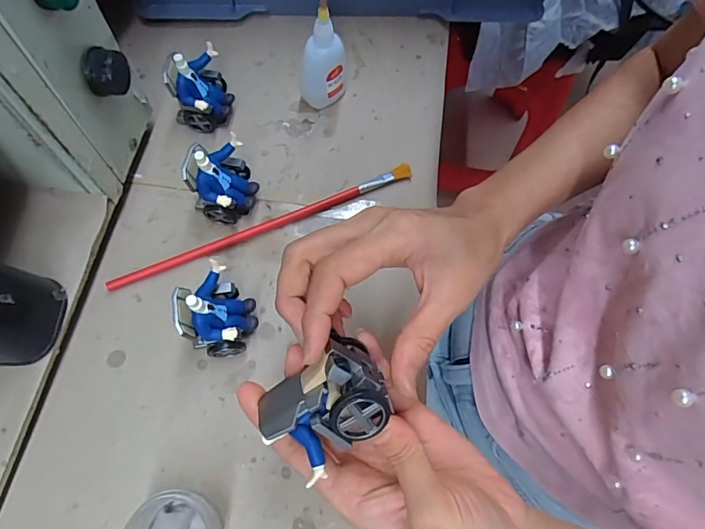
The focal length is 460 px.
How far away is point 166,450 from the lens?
31.2 cm

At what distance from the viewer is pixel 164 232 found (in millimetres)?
373

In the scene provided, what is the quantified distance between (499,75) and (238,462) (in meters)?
0.65

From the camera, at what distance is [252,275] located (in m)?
0.37

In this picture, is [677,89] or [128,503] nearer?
[677,89]

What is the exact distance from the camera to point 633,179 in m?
0.24

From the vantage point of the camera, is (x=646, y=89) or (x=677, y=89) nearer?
(x=677, y=89)

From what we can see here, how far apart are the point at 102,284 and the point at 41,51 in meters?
0.16

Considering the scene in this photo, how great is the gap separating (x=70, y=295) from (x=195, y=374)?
0.345 ft

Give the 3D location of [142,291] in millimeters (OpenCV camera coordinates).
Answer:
(-163, 20, 352)

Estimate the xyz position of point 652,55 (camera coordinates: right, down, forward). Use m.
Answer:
(0.211, -0.147, 0.337)

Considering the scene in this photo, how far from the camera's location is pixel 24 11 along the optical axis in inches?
9.73

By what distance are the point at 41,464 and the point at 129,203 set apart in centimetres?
20.1

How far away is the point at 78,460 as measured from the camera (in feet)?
1.00

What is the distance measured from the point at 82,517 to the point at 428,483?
236 millimetres

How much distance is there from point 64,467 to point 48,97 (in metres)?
0.24

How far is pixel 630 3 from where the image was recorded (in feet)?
2.22

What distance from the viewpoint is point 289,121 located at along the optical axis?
42.1 centimetres

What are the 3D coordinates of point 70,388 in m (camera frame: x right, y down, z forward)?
(-0.201, 0.088, 0.320)

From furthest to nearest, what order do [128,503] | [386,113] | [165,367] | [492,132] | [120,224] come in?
1. [492,132]
2. [386,113]
3. [120,224]
4. [165,367]
5. [128,503]

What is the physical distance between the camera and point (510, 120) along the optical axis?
4.435ft

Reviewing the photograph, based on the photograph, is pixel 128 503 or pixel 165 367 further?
pixel 165 367

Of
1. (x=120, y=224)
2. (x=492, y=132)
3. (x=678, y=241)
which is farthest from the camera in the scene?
(x=492, y=132)
